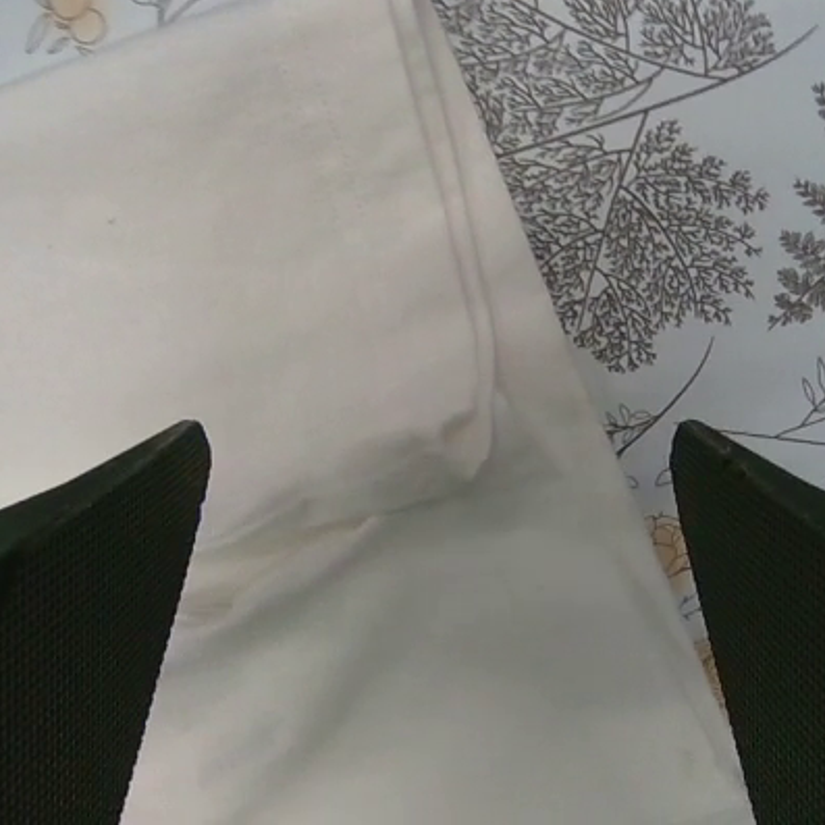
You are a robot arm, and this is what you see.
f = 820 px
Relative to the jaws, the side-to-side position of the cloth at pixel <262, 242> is 43 mm left.
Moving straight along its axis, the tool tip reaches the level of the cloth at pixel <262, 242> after 61 mm.
